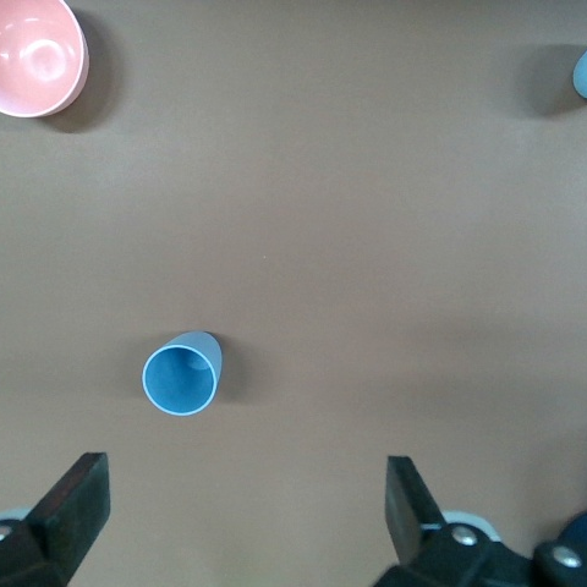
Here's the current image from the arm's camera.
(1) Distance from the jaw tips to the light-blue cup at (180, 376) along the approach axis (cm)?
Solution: approximately 39.8 centimetres
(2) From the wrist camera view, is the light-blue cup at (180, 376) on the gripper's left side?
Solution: yes
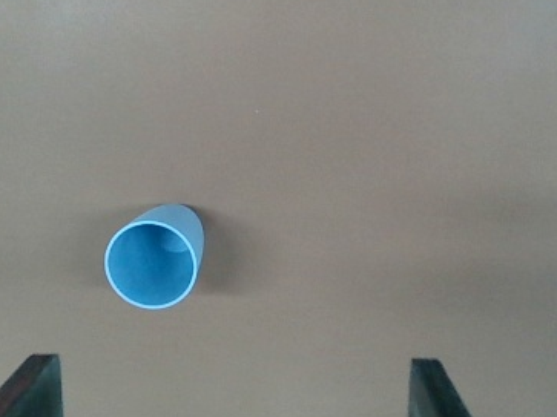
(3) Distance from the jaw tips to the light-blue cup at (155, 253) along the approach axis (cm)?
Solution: approximately 41.2 centimetres
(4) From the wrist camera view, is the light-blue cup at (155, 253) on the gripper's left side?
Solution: yes
